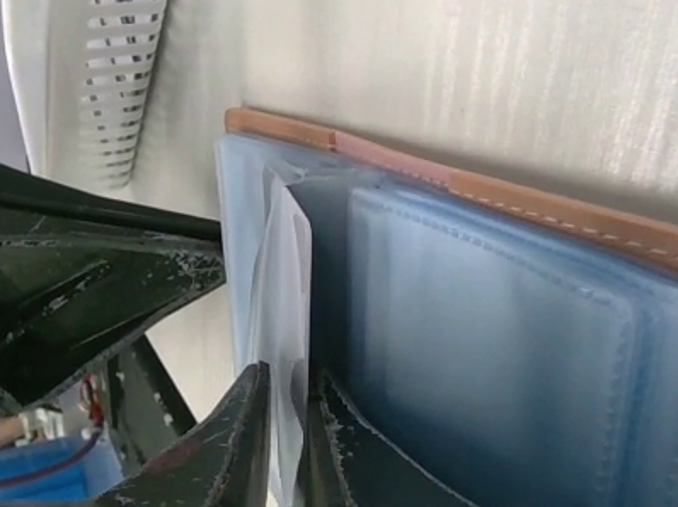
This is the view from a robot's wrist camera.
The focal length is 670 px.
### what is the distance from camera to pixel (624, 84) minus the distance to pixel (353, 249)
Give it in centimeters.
roughly -4.2 centimeters

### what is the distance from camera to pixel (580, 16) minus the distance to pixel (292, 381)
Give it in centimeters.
roughly -4.2 centimeters

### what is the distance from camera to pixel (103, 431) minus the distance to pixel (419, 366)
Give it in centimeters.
roughly 38.3 centimeters

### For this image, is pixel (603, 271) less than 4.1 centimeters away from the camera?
no

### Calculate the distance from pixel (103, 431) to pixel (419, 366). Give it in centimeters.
roughly 44.6 centimeters

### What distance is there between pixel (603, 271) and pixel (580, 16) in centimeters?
roughly 3.3 centimeters

